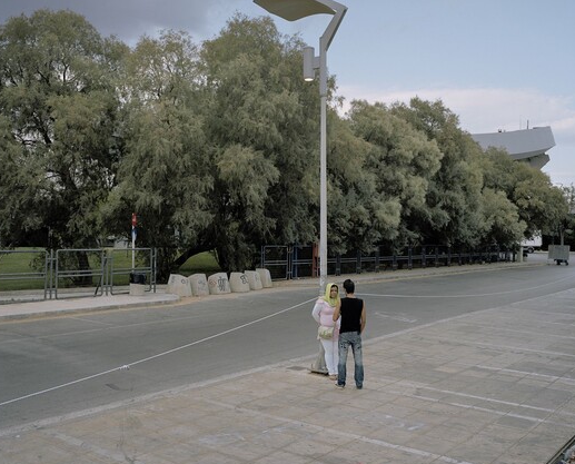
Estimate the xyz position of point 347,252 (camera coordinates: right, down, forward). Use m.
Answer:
(3.56, 1.18, 35.18)

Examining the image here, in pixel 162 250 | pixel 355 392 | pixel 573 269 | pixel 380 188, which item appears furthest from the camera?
pixel 573 269

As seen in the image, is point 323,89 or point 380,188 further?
point 380,188

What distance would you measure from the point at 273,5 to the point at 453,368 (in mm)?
6717

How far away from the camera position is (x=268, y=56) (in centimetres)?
2693

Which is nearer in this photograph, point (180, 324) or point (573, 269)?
point (180, 324)

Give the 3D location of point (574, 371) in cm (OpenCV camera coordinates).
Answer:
(499, 242, 1024)

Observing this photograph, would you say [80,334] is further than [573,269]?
No

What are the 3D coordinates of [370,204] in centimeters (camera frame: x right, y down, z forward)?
(462, -154, 3287)

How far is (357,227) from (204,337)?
20652 mm

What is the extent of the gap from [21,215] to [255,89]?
10865mm

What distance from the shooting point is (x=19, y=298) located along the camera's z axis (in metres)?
19.0

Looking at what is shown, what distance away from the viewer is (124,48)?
1128 inches

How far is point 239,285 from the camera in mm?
24504

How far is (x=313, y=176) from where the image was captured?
2678 cm

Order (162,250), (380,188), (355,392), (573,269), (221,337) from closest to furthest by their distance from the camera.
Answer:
(355,392) < (221,337) < (162,250) < (380,188) < (573,269)

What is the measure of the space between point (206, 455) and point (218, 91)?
2218cm

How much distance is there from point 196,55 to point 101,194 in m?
7.33

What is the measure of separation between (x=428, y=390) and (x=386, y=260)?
30.6m

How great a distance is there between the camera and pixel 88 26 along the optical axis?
27.3 meters

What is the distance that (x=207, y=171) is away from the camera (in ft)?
81.9

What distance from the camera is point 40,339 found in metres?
12.7

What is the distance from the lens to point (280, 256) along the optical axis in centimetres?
3023
